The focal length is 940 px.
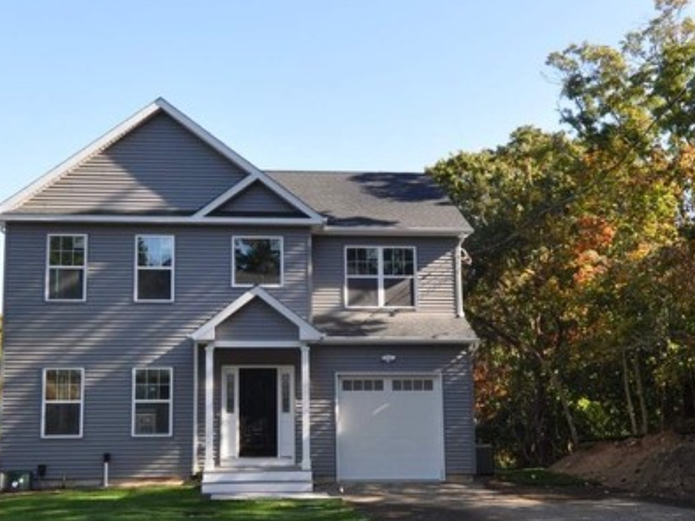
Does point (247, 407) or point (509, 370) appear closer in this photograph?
point (247, 407)

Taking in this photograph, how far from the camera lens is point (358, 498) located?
1677 cm

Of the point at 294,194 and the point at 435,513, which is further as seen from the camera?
the point at 294,194

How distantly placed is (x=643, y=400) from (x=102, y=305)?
13208 millimetres

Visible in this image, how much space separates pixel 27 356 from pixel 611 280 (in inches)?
497

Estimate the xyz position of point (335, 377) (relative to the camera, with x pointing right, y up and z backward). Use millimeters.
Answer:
(-276, -2569, -20556)

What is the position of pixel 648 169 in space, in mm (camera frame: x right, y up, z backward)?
(5904, 1776, -18615)

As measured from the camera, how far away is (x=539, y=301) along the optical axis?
25119 millimetres

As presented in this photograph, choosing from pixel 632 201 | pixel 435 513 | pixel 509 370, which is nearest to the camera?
pixel 435 513

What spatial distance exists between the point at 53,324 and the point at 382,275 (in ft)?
24.3

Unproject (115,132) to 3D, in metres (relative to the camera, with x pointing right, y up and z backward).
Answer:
(-5.16, 2.83, -20.78)

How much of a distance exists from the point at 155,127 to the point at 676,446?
13.3 meters

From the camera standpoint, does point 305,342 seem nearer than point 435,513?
No

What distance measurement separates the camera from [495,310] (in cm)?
2658

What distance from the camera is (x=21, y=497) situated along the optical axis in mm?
18049

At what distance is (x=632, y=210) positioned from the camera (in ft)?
62.0

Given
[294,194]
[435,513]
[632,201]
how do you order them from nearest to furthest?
[435,513] < [632,201] < [294,194]

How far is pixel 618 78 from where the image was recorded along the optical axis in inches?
1058

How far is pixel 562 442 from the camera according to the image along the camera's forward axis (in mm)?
29336

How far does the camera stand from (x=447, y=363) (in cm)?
2091

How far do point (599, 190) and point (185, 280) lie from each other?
934cm

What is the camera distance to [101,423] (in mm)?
19855

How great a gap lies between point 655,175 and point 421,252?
19.1 ft
